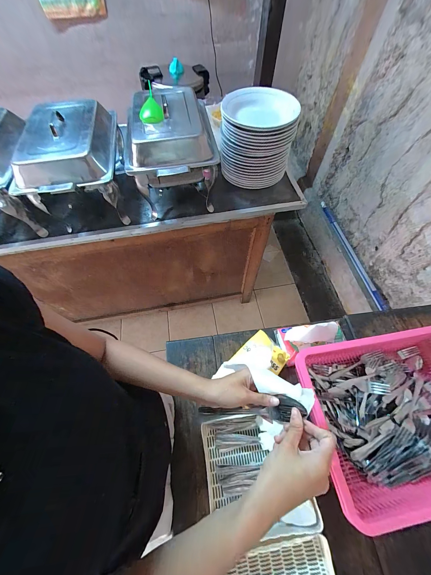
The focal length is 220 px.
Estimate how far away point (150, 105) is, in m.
0.60
